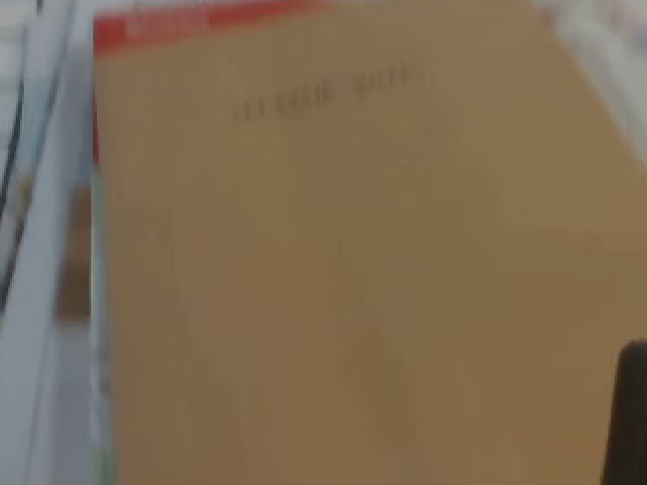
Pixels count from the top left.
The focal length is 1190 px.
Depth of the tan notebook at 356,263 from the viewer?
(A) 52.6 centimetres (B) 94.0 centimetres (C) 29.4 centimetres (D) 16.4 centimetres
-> (C) 29.4 centimetres
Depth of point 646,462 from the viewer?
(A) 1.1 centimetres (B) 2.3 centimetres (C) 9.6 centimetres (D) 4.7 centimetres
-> (C) 9.6 centimetres
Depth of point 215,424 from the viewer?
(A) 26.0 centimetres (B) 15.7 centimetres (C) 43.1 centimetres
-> (A) 26.0 centimetres
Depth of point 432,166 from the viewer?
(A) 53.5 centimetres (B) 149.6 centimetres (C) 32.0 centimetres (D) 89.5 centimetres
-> (C) 32.0 centimetres
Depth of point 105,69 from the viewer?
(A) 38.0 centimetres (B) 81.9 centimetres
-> (A) 38.0 centimetres
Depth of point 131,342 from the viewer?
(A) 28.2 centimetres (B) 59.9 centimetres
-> (A) 28.2 centimetres
